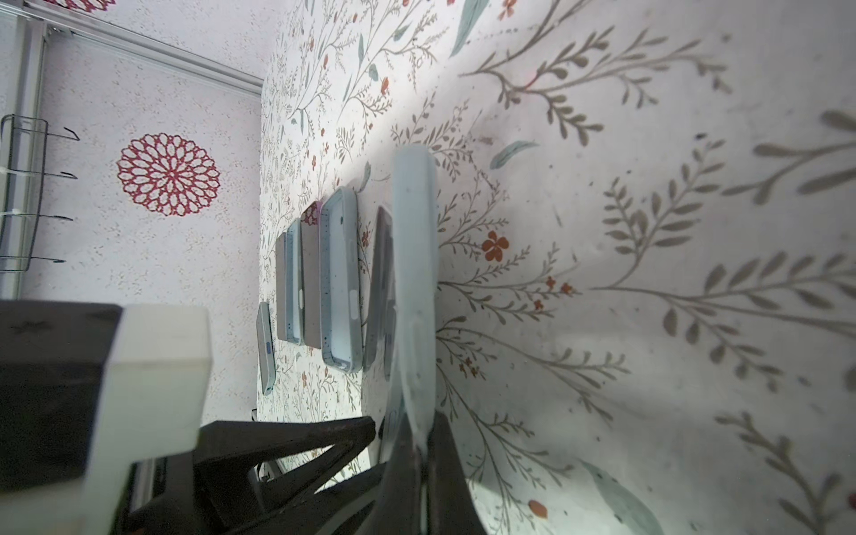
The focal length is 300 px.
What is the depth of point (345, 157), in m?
0.29
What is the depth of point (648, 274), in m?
0.09
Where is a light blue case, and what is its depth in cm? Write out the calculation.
Location: (340, 283)
Edge pixels: (335, 192), (343, 370)
Apparent span = sqrt((343 - 335)^2 + (370 - 192)^2) = 178 px
True span ≈ 15.5 cm
Distance = focal length * true span / apparent span = 300 * 15.5 / 178 = 26.1 cm
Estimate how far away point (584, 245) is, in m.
0.11
